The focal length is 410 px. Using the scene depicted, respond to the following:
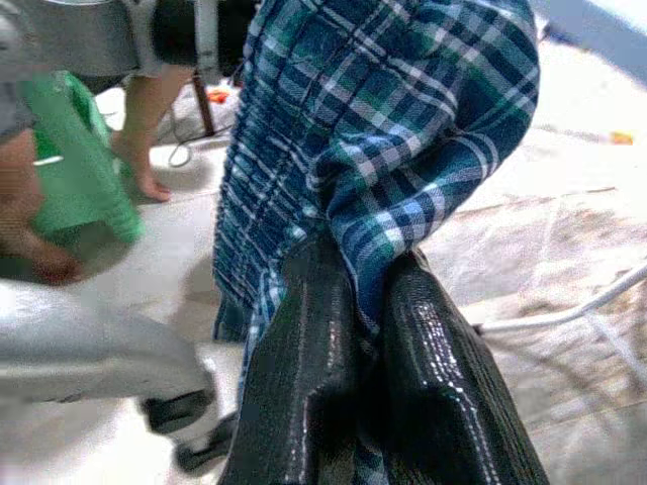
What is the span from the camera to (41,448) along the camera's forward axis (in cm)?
84.0

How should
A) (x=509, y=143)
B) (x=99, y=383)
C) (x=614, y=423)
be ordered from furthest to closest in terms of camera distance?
(x=614, y=423)
(x=99, y=383)
(x=509, y=143)

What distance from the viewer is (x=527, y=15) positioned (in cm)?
8.5

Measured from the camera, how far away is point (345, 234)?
0.251 ft

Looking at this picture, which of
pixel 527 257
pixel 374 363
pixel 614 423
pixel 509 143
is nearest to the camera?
pixel 374 363

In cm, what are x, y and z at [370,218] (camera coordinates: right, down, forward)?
(0.9, -0.3, 7.6)

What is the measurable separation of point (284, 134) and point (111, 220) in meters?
1.134

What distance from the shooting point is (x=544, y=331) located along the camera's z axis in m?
0.964

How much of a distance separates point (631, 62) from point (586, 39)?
0.179 feet

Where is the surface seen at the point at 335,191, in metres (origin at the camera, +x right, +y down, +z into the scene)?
(0.003, -0.009, 0.085)

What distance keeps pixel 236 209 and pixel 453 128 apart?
0.080 m

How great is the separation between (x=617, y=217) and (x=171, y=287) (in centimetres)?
127.2

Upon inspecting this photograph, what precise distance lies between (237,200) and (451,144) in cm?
7.7

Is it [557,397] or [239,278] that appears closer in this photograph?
[239,278]

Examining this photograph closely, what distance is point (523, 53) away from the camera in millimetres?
86

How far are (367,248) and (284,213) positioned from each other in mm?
53

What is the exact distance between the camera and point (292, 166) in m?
0.110

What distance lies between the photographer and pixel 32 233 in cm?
95.5

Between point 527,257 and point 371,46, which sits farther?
point 527,257

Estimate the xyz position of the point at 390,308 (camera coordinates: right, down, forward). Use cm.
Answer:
(1.1, 1.1, 6.6)

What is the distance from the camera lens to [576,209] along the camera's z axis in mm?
1219

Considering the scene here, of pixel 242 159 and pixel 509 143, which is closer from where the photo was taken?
pixel 509 143

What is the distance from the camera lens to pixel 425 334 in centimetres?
6.0
